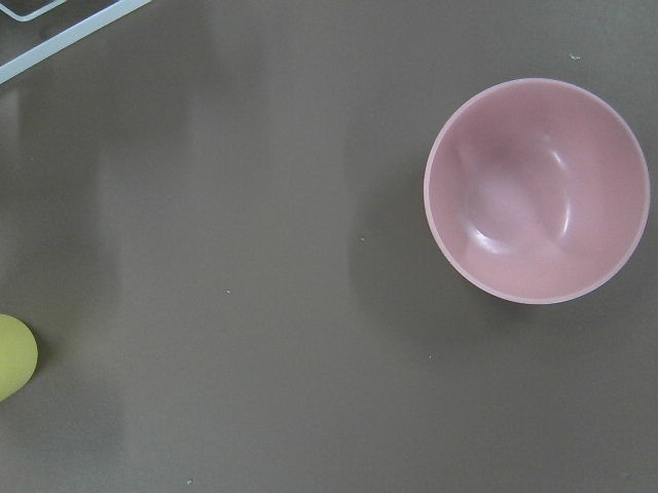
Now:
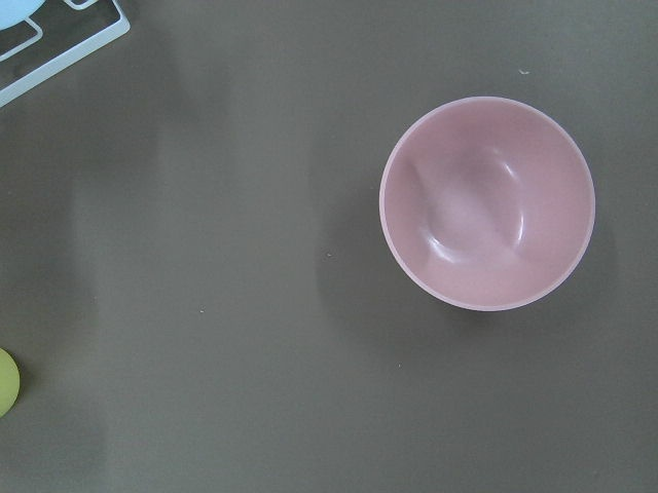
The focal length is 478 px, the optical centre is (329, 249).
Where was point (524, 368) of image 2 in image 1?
[560, 365]
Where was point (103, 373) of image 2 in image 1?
[123, 350]
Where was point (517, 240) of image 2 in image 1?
[562, 233]
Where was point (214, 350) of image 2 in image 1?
[239, 332]
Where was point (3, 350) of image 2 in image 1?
[20, 321]
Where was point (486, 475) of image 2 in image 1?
[515, 473]
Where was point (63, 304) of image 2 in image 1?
[84, 277]
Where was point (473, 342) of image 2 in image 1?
[508, 336]
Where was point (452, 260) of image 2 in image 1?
[491, 250]
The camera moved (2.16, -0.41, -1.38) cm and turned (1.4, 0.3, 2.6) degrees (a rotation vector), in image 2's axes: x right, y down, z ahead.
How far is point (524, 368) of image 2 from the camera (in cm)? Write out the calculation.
In image 1: (560, 365)
Lens distortion: small
With the camera's turn undone = (560, 365) rotated by (-1.4, -0.3, -2.6) degrees = (564, 367)
Shift in x = 564 − 524 = 40 px
Pixels from centre = 564 − 329 = 235 px
Depth = (focal length × move right − pixels from centre × move ahead) / shift = (478 × 2.16 − 235 × (-1.38)) / 40 = (1032.48 − (-324.3)) / 40 = 1356.78 / 40 = 33.9 cm
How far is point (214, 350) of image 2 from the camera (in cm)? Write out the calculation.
In image 1: (239, 332)
Lens distortion: small
With the camera's turn undone = (239, 332) rotated by (-1.4, -0.3, -2.6) degrees = (240, 348)
Shift in x = 240 − 214 = 26 px
Pixels from centre = 240 − 329 = -89 px
Depth = (focal length × move right − pixels from centre × move ahead) / shift = (478 × 2.16 − (-89) × (-1.38)) / 26 = (1032.48 − 122.82) / 26 = 909.66 / 26 = 35.0 cm
